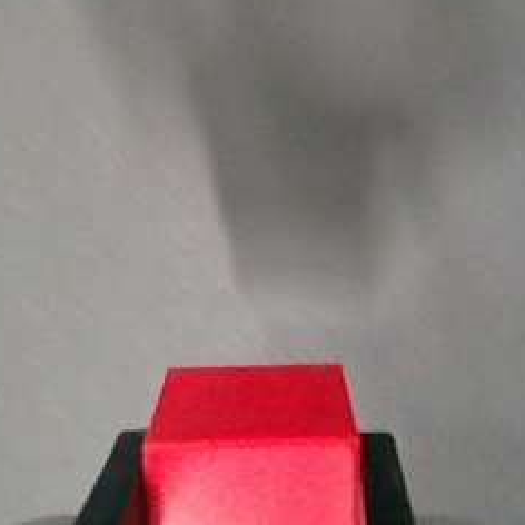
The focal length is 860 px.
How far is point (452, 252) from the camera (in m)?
0.211
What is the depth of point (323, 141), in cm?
20.2
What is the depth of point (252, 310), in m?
0.216
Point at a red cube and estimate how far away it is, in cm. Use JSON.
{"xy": [252, 463], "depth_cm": 13.3}
